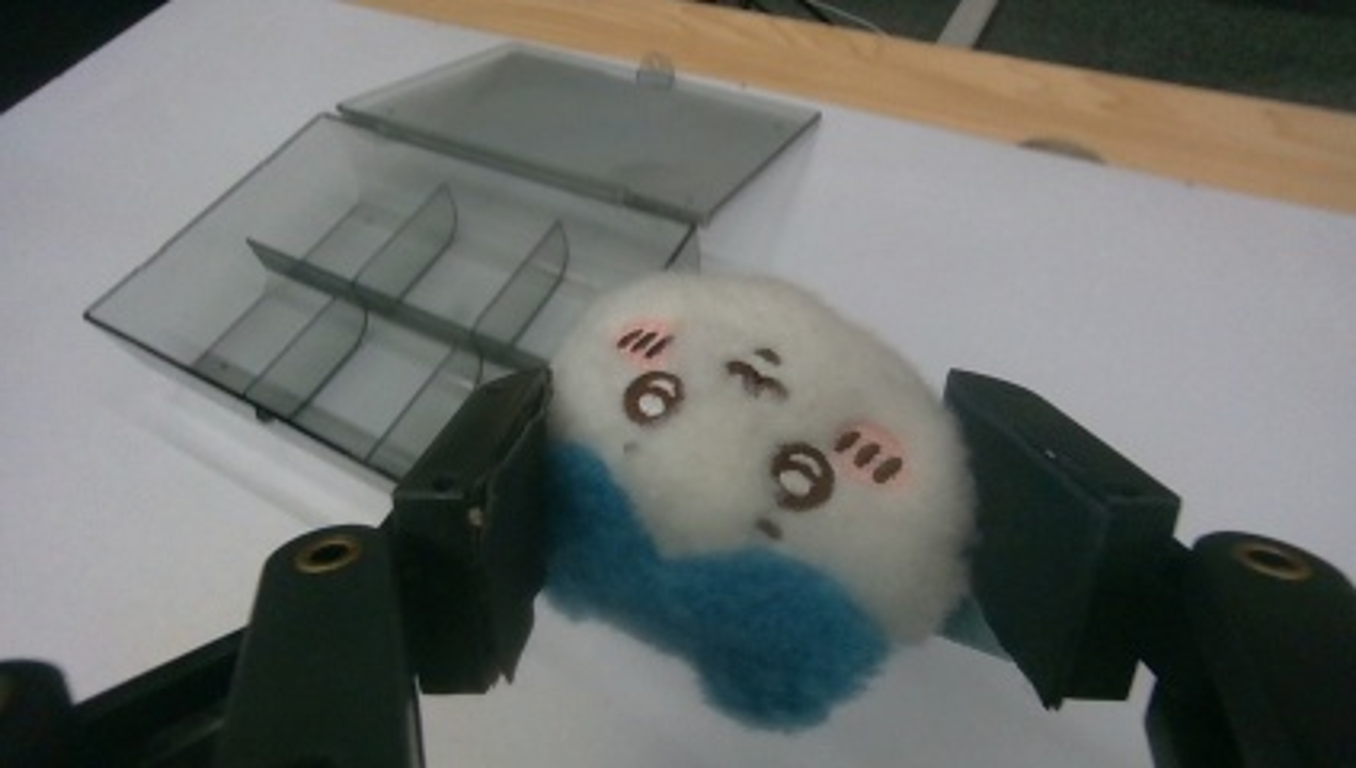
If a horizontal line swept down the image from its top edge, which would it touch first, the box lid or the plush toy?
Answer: the box lid
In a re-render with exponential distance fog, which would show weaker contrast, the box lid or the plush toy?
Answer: the box lid
